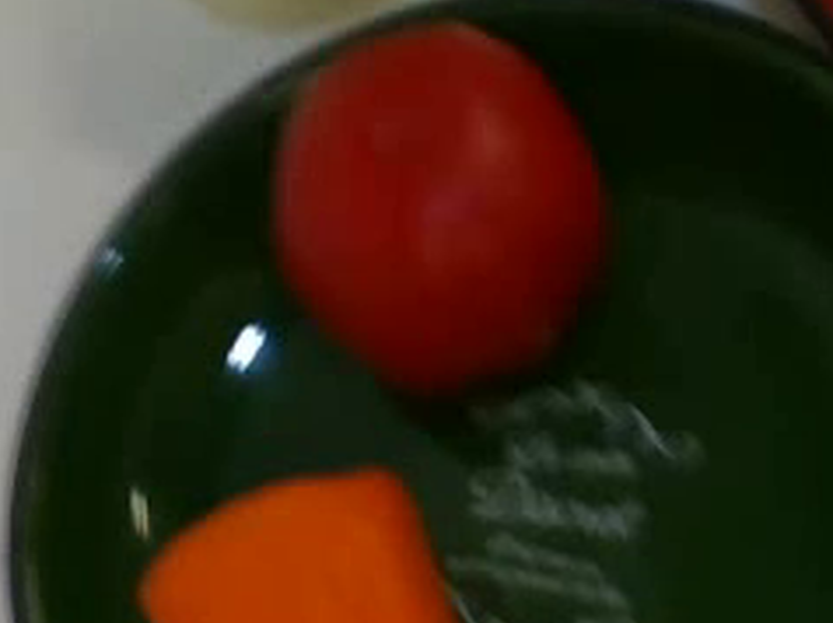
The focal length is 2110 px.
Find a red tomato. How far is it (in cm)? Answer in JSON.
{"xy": [439, 211], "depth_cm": 42.8}
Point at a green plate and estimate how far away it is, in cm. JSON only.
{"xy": [736, 537], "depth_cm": 45.4}
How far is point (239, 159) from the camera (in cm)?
47.9
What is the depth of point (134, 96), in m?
0.524
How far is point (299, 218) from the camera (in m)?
0.442
